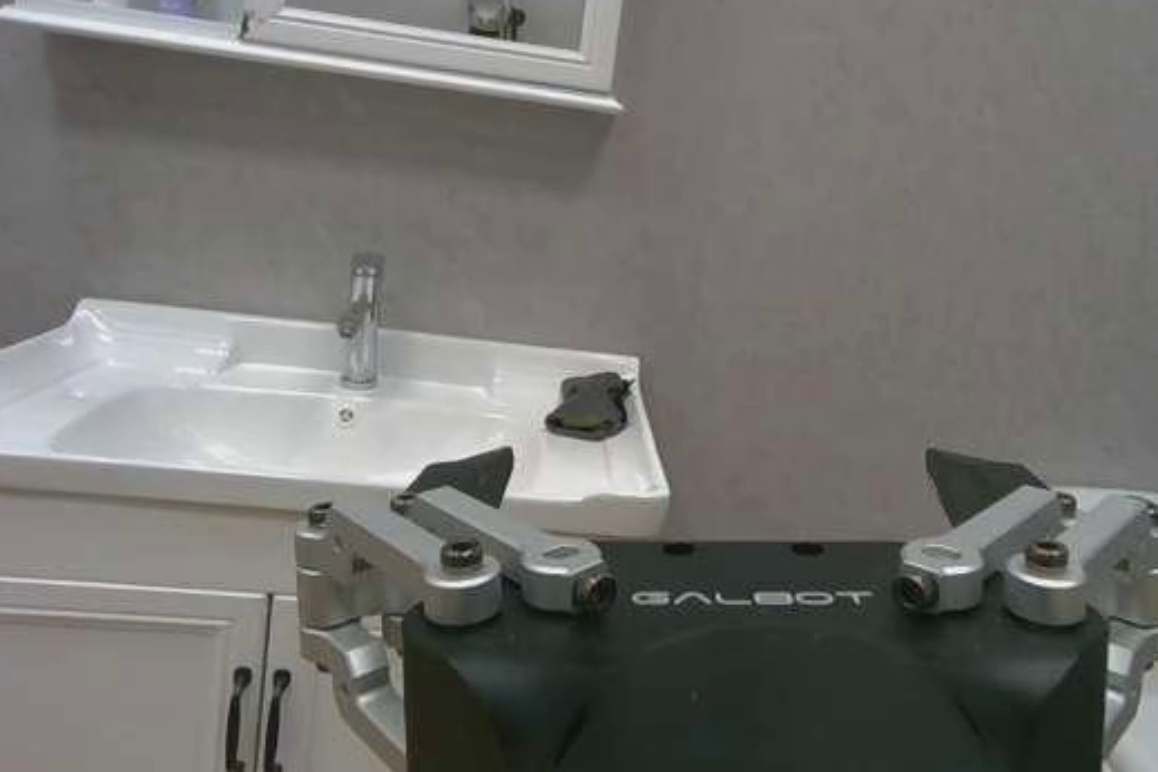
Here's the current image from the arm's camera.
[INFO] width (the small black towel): 8.5 centimeters.
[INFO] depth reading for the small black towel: 110.6 centimeters.
